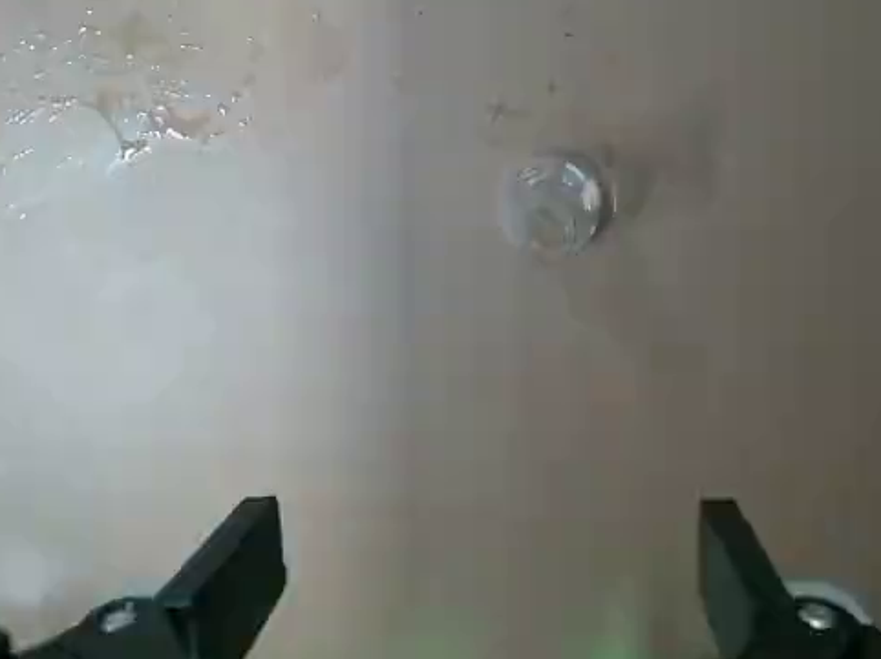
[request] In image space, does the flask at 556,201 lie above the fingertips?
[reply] yes
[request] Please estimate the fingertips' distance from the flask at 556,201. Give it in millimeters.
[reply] 446
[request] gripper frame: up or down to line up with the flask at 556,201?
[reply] up
